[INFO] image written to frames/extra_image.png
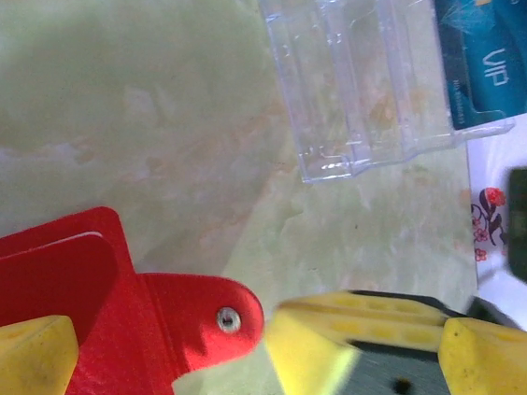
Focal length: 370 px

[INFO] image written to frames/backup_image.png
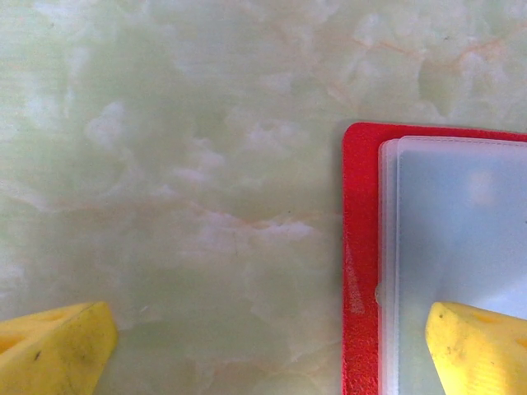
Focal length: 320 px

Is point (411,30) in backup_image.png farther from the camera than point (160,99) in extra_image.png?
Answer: Nope
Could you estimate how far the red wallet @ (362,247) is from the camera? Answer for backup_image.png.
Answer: 10.4 centimetres
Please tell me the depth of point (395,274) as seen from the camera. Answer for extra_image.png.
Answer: 32.8 centimetres
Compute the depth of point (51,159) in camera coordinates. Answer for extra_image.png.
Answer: 12.2 centimetres
